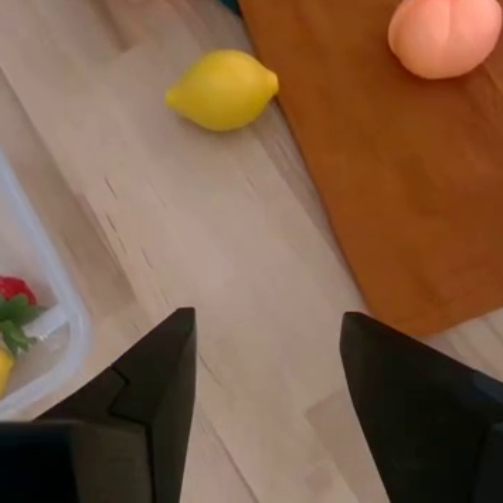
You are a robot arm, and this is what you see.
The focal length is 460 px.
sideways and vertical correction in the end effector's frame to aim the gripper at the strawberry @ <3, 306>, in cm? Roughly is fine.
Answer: Move 12 cm to the left and 6 cm down.
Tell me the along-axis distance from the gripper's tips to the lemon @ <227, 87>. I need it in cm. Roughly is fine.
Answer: Looks like 17 cm.
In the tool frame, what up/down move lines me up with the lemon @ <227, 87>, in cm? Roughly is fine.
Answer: In the end effector's frame, the vertical correction needed to align with the lemon @ <227, 87> is 5 cm up.
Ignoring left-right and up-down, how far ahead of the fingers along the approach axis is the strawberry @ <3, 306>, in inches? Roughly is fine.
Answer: 5 in forward.
